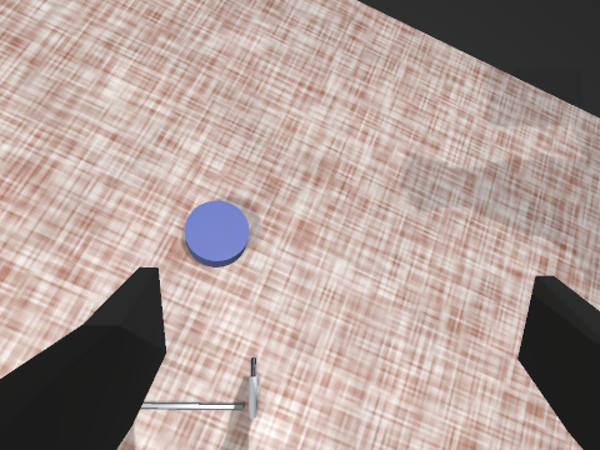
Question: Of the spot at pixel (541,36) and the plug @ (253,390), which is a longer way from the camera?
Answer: the spot at pixel (541,36)

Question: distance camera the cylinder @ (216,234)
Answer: approx. 36.0 centimetres

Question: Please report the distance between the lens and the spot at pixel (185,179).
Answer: approx. 39.2 centimetres

